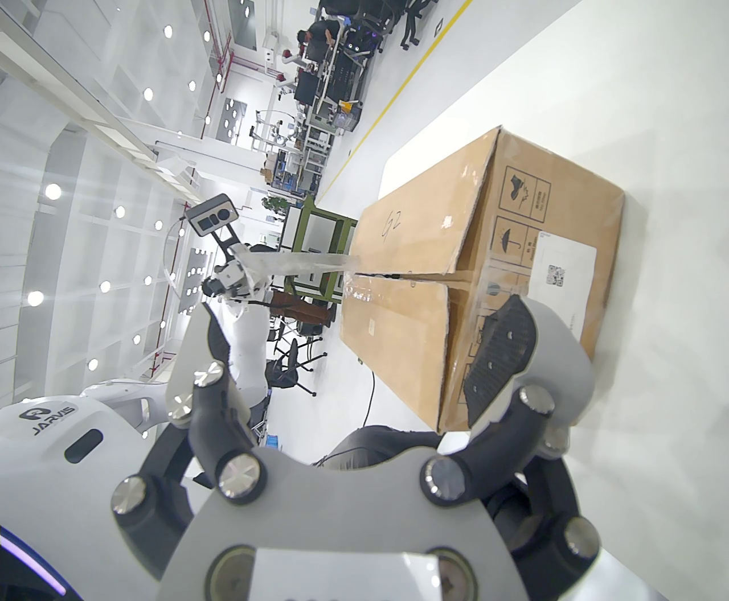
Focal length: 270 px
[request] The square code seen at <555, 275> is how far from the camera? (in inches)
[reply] approximately 8.5 in
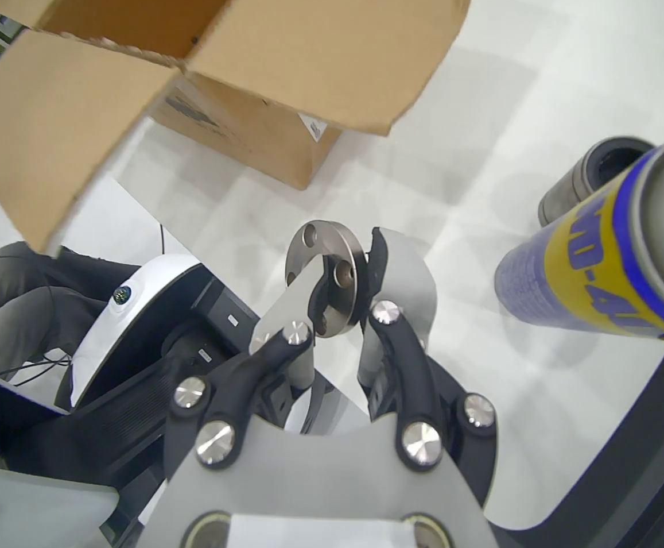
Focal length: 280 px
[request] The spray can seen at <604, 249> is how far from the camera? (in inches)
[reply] approximately 3.3 in
